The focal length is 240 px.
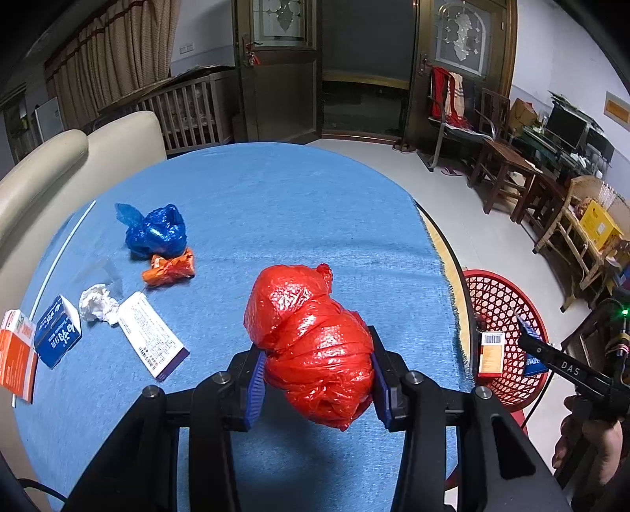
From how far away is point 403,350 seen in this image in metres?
0.217

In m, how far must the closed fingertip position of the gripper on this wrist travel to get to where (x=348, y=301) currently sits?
0.132

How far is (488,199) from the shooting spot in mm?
1417

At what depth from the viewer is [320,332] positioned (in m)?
0.092

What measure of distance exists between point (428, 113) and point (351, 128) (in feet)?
2.991

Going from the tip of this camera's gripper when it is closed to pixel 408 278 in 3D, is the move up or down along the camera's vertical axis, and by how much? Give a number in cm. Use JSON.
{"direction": "up", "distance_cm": 2.5}

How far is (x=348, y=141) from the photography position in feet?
7.446

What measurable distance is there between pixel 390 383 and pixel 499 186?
1.891 metres

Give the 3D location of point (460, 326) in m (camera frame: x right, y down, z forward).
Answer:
(0.163, 0.063, 0.229)

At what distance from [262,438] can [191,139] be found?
2292 mm

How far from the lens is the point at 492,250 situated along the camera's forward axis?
1.199m

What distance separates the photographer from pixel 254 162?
19.54 inches

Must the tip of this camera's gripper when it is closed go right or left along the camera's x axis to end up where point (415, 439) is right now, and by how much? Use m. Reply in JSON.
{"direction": "right", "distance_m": 0.027}

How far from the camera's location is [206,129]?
1669 millimetres

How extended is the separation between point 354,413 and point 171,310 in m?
0.249

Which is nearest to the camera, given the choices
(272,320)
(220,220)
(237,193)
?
(272,320)

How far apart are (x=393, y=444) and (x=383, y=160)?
2.200 m

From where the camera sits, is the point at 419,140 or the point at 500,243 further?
the point at 419,140

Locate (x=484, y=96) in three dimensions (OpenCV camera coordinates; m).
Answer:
(1.716, -1.754, 1.485)

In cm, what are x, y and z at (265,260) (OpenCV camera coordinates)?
(-6.0, -1.3, 29.8)

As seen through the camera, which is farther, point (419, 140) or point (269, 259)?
point (419, 140)

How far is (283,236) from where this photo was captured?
0.326 meters

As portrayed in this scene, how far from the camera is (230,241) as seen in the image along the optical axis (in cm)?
32.3

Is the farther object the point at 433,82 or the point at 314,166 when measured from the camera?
the point at 433,82

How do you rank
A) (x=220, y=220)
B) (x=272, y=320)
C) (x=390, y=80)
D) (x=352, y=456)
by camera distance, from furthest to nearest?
(x=390, y=80) → (x=220, y=220) → (x=352, y=456) → (x=272, y=320)

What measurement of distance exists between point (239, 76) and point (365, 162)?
49.43 inches

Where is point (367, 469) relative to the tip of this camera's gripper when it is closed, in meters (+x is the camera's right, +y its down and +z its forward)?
(0.044, 0.128, 0.014)
